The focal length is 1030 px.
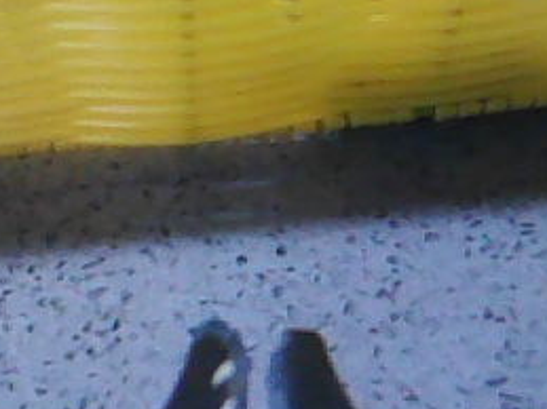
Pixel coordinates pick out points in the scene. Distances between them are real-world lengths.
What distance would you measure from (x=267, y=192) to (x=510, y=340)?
5.4 cm

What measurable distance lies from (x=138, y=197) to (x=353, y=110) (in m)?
0.04

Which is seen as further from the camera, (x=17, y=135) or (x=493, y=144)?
(x=493, y=144)

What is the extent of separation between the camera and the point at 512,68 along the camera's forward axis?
0.19m

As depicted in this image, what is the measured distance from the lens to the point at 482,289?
0.599 feet

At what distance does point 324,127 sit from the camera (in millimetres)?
198

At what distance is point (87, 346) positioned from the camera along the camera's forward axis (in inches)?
6.85

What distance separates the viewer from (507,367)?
0.558 feet

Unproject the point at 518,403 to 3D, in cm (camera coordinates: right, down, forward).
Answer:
(3.8, 3.1, 16.5)

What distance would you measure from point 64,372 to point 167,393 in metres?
0.02

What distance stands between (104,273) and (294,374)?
9.0 centimetres

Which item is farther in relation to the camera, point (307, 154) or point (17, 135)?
point (307, 154)

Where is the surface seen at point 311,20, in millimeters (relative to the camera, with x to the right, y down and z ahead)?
(6, -29, 162)

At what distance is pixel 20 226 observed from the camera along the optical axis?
0.20m

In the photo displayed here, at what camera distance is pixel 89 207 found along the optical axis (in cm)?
19.9

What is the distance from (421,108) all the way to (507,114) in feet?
0.10

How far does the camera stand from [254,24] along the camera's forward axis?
16.1cm

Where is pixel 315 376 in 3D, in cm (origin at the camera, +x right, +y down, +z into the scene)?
(0.4, 1.6, 10.1)

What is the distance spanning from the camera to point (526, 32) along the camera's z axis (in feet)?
0.58
